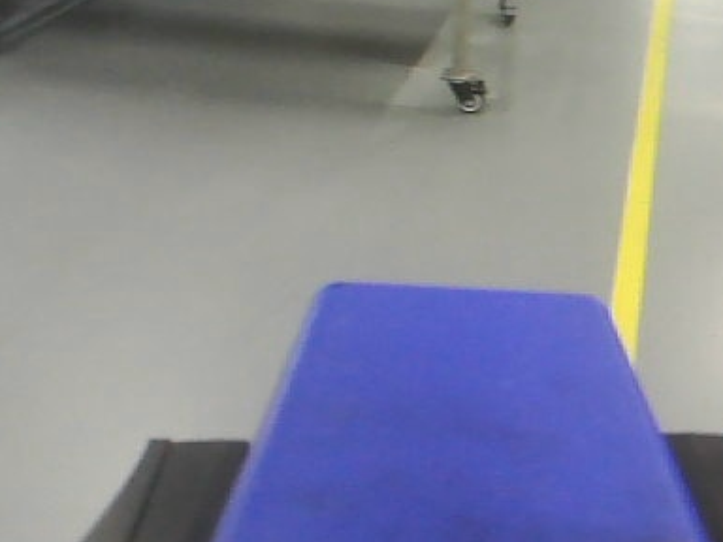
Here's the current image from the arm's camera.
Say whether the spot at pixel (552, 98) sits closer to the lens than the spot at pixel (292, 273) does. no
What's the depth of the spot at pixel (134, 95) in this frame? 2.66 m
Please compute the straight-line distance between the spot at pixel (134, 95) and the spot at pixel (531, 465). 2.70 m
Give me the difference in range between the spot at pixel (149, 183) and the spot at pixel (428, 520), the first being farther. 2.15 m
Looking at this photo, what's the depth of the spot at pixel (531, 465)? 0.09 m
